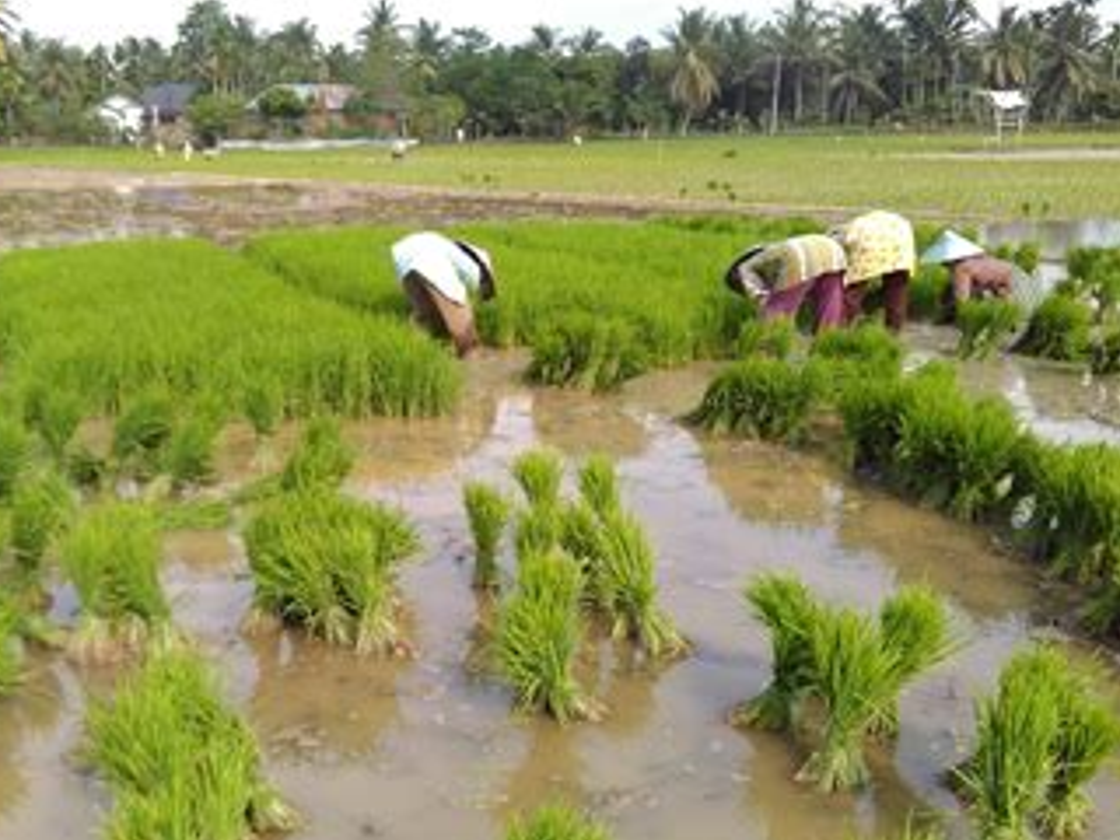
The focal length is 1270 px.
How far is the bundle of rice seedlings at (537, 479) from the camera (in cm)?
478.5
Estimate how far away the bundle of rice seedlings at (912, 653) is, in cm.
327.7
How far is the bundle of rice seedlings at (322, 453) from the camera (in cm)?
512.9
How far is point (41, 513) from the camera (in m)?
4.41
